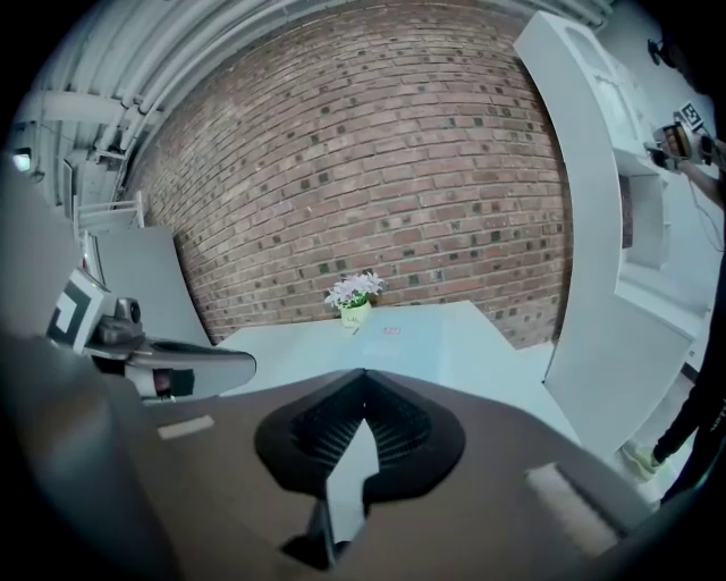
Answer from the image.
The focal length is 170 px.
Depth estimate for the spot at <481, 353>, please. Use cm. 35.5 centimetres.
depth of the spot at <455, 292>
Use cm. 65.6 centimetres.
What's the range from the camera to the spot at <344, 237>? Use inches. 25.7 inches.
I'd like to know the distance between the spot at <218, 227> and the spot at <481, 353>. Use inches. 47.8 inches.
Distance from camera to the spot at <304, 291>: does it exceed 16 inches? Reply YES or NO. YES.
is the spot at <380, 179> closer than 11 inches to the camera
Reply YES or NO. NO.
